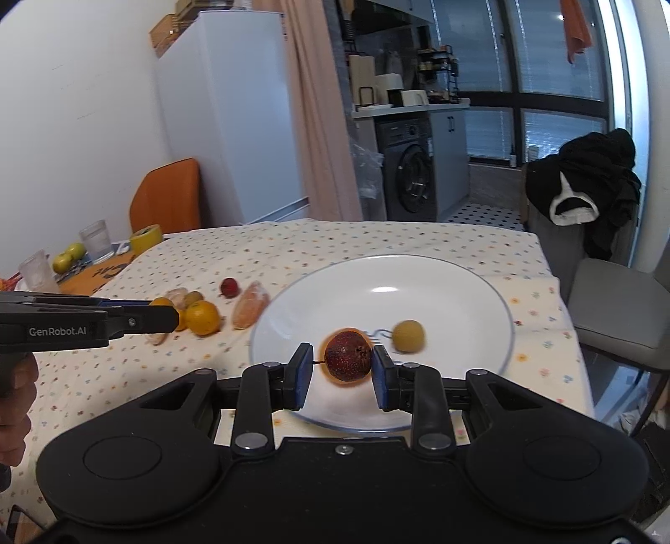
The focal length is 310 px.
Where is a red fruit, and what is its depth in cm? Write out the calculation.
Position in the image: (347, 352)
Edges: (347, 331), (347, 381)
Size in pixels = 381 − 331 = 50 px
Actual size ≈ 2.3 cm
Distance = focal length × actual size / size in pixels = 310 × 2.3 / 50 = 14.3 cm
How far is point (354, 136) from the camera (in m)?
1.45
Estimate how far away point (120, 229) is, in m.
1.17
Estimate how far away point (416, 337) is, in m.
0.24
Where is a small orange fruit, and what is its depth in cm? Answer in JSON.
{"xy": [203, 320], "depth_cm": 30.2}
